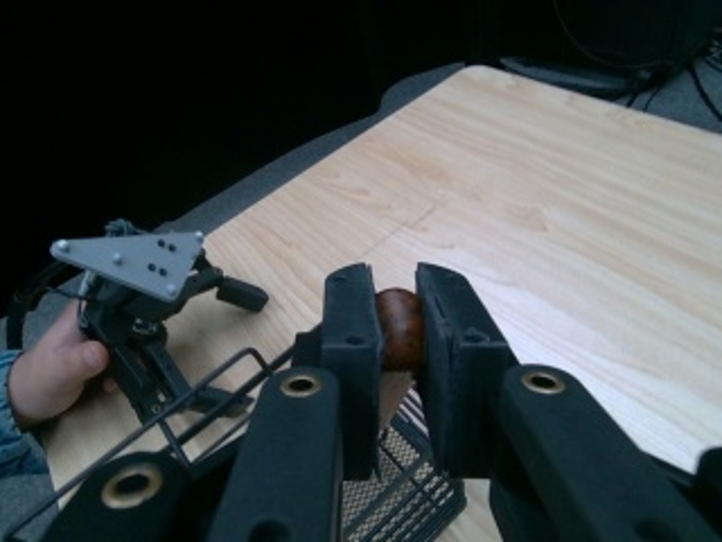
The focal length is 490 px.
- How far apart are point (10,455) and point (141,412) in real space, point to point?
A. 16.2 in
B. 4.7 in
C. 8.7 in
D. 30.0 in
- B. 4.7 in
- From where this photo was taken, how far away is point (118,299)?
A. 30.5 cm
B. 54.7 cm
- A. 30.5 cm
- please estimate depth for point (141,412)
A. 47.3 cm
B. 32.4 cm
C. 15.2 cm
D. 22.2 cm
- B. 32.4 cm
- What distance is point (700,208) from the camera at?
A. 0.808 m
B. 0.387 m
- B. 0.387 m
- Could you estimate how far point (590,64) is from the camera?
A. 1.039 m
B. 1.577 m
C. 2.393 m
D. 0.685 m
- B. 1.577 m
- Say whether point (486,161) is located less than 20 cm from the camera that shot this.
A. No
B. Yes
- A. No
